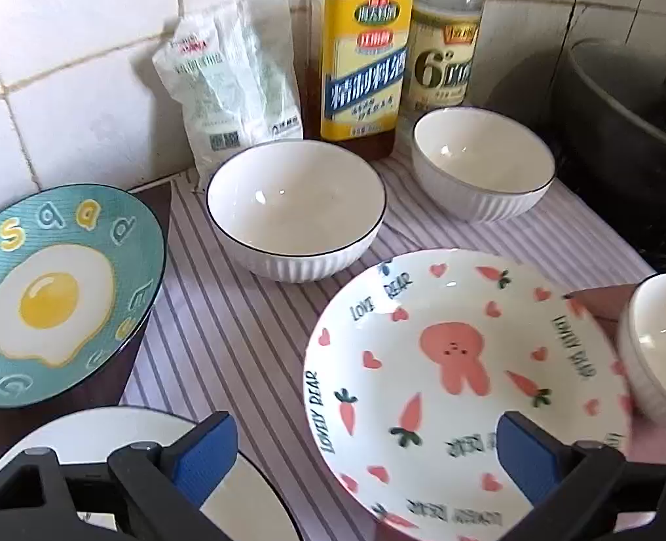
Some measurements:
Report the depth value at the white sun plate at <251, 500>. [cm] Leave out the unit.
22.0

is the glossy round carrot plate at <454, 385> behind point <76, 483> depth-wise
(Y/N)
Y

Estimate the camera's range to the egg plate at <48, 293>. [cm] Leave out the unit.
31.7

